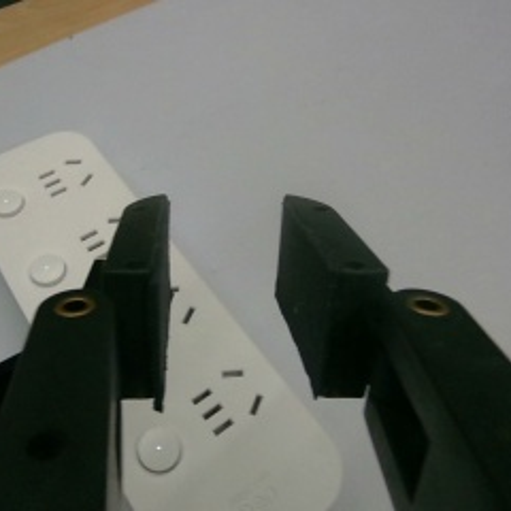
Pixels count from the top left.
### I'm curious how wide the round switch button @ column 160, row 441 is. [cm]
1.5 centimetres.

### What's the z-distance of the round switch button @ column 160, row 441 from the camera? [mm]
154 millimetres.

